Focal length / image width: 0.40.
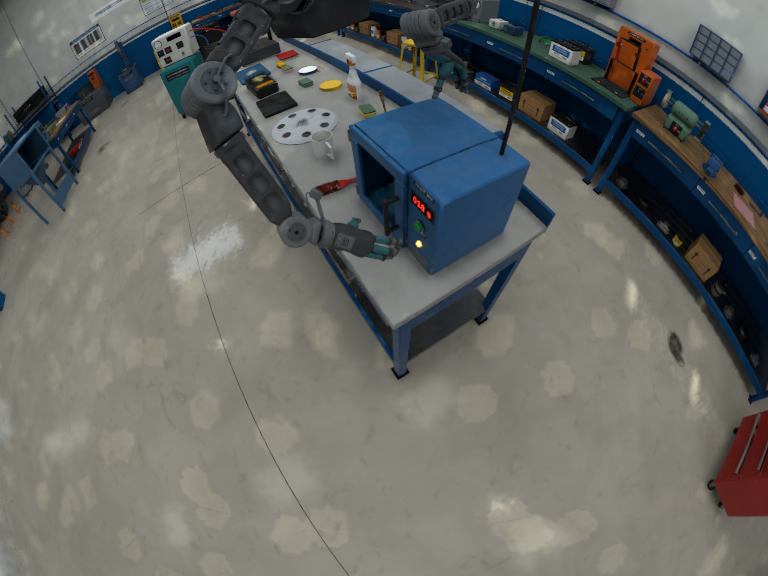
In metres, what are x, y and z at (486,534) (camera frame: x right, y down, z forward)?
(0.546, 1.313, 1.225)

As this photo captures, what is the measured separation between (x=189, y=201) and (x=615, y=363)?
3.708 metres

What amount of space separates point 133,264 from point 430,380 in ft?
8.760

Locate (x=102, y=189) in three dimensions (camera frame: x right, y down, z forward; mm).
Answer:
(-3812, -1334, 2826)

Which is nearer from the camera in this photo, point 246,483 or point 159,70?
point 246,483

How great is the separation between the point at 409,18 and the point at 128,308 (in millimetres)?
2718

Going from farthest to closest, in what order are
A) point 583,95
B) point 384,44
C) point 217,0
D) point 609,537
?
point 217,0
point 384,44
point 583,95
point 609,537

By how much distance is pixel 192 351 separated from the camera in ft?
5.839

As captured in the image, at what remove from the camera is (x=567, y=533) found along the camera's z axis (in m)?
1.155

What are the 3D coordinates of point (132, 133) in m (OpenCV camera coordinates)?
(-4.152, -2.550, 3.481)

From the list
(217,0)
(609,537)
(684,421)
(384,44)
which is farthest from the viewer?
(217,0)

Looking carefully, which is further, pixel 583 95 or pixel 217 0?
pixel 217 0

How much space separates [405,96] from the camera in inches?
57.68

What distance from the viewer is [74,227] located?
8.365ft

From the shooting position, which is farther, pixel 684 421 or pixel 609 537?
pixel 684 421

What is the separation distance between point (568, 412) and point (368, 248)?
1.608 meters

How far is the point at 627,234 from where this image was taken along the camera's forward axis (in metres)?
2.084

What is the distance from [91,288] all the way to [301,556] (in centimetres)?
294.5

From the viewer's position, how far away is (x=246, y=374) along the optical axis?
1.706m

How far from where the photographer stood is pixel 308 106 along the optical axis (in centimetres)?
146.5

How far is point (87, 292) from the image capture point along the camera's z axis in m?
2.058

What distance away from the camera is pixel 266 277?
201.8 centimetres

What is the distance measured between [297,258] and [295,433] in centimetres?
114.6
